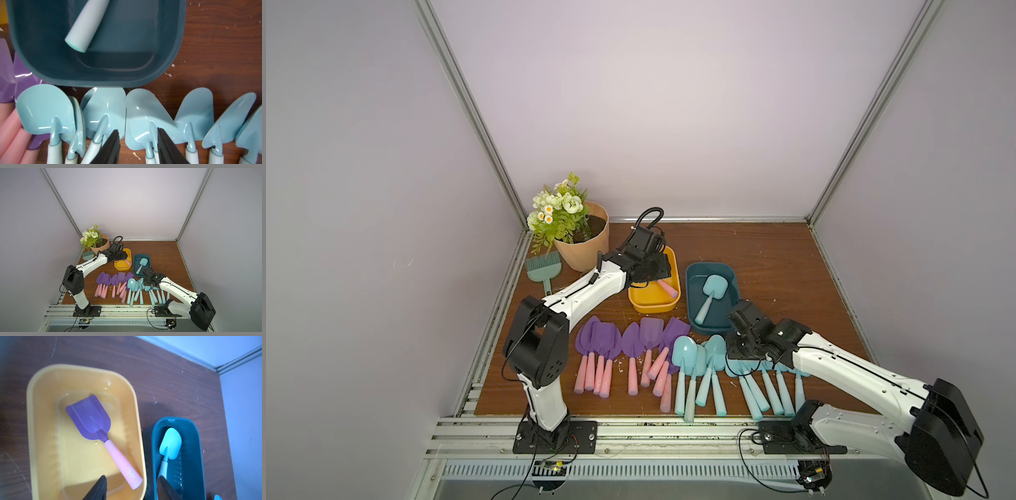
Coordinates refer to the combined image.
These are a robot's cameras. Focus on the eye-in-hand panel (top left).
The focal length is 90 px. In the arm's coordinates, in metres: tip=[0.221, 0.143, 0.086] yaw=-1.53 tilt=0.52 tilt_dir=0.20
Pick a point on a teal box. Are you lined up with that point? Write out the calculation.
Teal box: pixel (42, 56)
Spot straight below the gripper: (138, 118)
Offset right in the picture ≈ -0.123 m
Offset up in the picture ≈ 0.082 m
Picture right, in the arm's axes = (cos(yaw), sin(yaw)) = (cos(-1.53), sin(-1.53)) = (0.041, -0.999)
Picture up, in the arm's axes = (-sin(yaw), cos(yaw)) = (0.999, 0.041)
Move = offset right × picture right + offset up × picture up = -0.123 × (0.041, -0.999) + 0.082 × (0.999, 0.041) = (0.077, 0.126) m
Goal = tip + move = (0.221, 0.143) + (0.077, 0.126) = (0.298, 0.269) m
Length of the move = √(0.077² + 0.126²) = 0.148 m
Lined up (within 0.02 m)? 0.148 ≥ 0.02, so no
